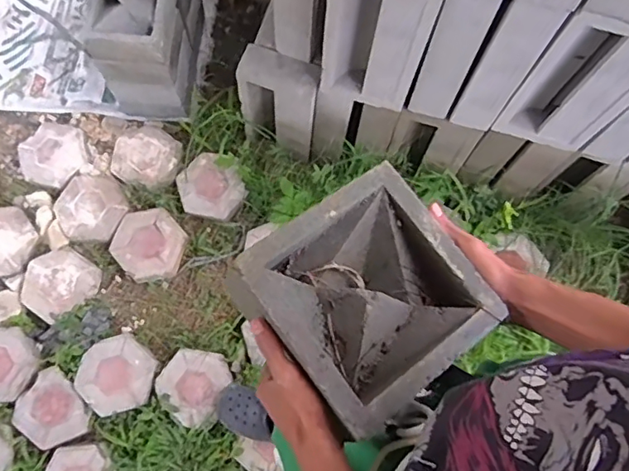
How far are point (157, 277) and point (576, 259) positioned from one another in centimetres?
114.1

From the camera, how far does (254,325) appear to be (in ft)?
1.627

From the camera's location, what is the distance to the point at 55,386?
4.473ft

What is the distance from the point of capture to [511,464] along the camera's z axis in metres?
0.350

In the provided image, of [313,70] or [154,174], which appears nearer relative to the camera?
[313,70]

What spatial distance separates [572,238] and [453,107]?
527 millimetres

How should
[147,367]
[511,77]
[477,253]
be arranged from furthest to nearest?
[147,367] > [511,77] > [477,253]

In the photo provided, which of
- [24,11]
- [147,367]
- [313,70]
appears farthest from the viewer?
[24,11]

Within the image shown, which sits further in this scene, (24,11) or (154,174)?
(24,11)

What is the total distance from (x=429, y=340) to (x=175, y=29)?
118.7 centimetres

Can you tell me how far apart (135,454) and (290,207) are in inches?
29.06

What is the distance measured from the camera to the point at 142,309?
147.0cm

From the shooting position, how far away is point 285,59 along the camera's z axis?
1.264 meters

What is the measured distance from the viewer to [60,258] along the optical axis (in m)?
1.458

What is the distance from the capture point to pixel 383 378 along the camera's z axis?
1.726ft

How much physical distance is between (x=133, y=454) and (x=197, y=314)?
0.386 m

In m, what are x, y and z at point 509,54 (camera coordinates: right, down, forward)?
(0.356, -0.331, 0.989)

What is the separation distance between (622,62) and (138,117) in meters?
1.270

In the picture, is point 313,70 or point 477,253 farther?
point 313,70

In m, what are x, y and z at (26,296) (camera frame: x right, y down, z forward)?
(-0.788, 0.167, 1.427)

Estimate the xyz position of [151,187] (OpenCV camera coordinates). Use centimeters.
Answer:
(-47.0, -14.0, 152.0)

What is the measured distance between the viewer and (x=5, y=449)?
1.312 meters

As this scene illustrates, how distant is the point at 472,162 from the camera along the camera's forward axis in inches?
54.43
